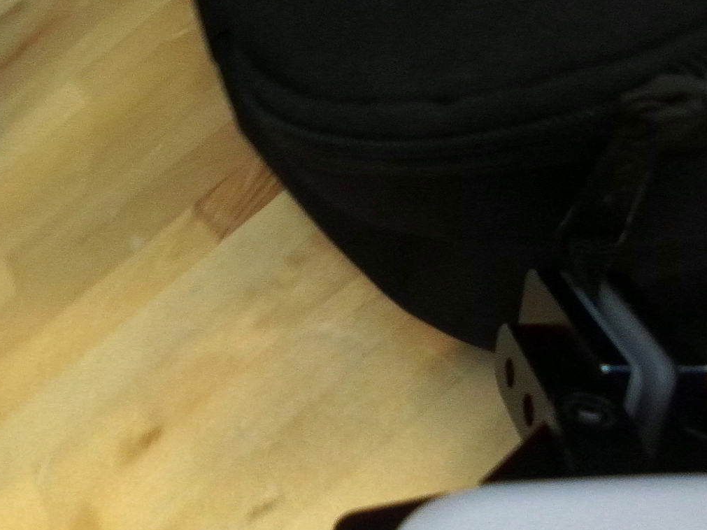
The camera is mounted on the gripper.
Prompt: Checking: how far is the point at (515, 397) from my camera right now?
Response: Approximately 5.7 in

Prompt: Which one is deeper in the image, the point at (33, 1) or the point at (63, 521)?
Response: The point at (33, 1)

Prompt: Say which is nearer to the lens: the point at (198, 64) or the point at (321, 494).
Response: The point at (321, 494)

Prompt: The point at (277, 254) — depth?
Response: Approximately 11.2 in

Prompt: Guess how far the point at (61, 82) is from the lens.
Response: Approximately 15.7 in

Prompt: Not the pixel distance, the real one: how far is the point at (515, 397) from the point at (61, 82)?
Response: Approximately 13.7 in

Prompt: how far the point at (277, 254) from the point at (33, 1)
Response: Approximately 11.9 in

